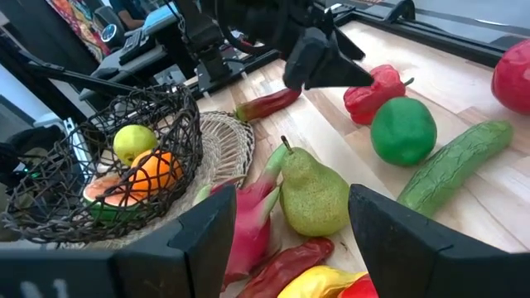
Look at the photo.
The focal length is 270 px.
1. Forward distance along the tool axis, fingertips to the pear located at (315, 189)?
138 mm.
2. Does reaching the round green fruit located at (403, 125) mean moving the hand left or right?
Right.
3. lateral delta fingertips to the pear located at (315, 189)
Right by 35 mm.
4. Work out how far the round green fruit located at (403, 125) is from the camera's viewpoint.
283 mm.
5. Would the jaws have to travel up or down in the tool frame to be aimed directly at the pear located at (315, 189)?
Down.
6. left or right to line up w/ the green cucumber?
Right.
